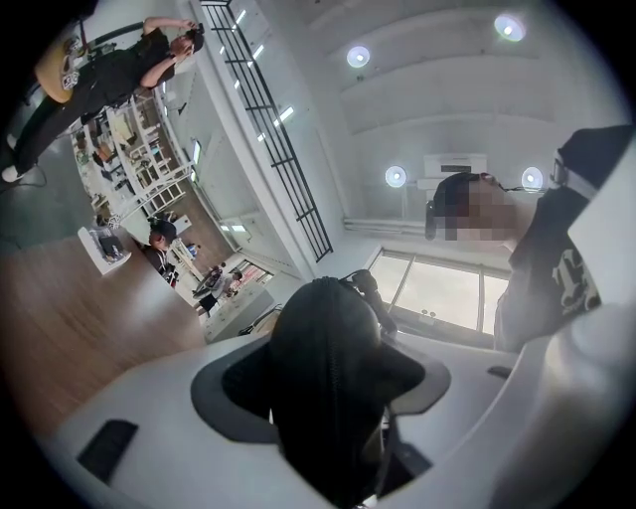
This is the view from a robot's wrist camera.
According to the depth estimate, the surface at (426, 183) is 292 centimetres from the camera.
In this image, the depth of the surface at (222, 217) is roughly 608 centimetres.
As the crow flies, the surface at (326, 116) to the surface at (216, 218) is 631 centimetres.
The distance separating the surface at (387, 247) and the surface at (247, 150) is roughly 399 centimetres.
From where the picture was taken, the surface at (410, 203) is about 362 centimetres away.
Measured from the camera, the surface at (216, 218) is 625 centimetres away.
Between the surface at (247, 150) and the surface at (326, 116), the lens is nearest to the surface at (247, 150).
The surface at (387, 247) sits 402 centimetres from the camera.
